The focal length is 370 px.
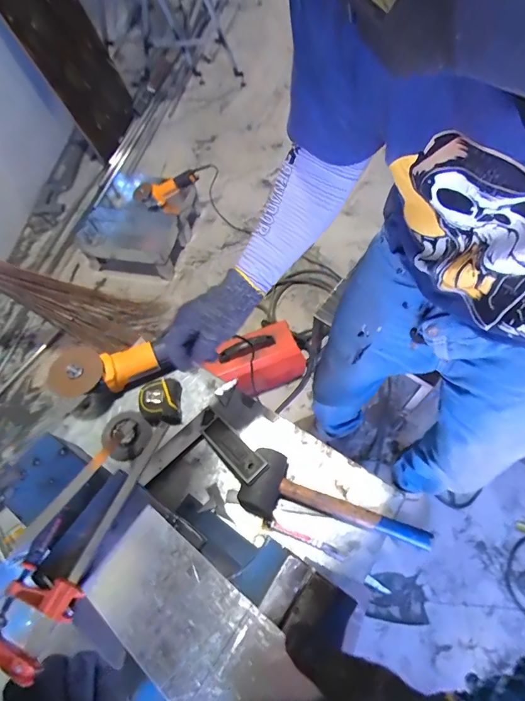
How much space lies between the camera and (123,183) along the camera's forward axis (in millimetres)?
1761

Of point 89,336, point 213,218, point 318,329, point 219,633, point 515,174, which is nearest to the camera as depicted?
point 515,174

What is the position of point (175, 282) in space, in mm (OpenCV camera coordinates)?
(-368, -288, 1557)

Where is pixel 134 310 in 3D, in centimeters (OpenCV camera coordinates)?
(-52.0, -16.2, 148.7)

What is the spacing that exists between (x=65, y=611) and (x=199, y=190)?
160.7cm

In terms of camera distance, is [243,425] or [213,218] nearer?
[243,425]

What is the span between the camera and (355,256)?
149.7 centimetres

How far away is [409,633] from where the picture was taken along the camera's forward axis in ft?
3.12

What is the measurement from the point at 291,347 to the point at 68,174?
1.64 metres

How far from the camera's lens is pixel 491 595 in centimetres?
97.5

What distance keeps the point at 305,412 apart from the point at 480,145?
3.501ft

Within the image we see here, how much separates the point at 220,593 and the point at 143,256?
159.6 cm

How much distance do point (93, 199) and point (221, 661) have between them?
6.746 ft

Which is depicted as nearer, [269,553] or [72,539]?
[269,553]

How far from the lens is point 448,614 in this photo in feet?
3.15

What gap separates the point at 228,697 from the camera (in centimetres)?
31.5

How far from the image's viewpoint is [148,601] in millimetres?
359

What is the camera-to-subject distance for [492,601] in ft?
3.18

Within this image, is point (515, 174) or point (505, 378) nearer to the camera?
point (515, 174)

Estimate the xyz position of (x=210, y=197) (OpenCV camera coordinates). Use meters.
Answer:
(-0.245, -0.720, 1.729)

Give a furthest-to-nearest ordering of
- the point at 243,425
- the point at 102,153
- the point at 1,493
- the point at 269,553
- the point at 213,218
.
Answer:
the point at 102,153 > the point at 213,218 > the point at 243,425 > the point at 1,493 > the point at 269,553

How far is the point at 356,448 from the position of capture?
3.849ft

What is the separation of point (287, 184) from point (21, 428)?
1.29 metres
